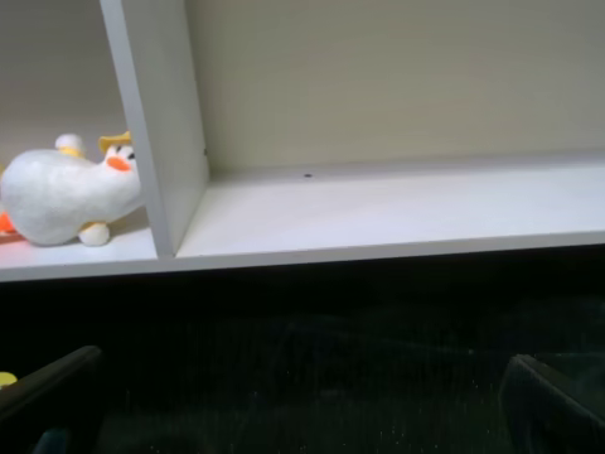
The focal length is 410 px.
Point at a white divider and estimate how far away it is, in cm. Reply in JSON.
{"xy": [156, 126], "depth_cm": 29.3}
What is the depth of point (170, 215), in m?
0.31
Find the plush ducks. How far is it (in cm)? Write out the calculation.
Position in the image: (63, 196)
Edge pixels: (36, 150), (42, 244)
Apparent size = sqrt((42 - 36)**2 + (244 - 150)**2) = 94 px
Physical size ~ 7.6 cm
Depth = focal length * physical size / apparent size = 410 * 7.6 / 94 = 33.1 cm
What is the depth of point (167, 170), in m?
0.31
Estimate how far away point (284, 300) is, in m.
0.41
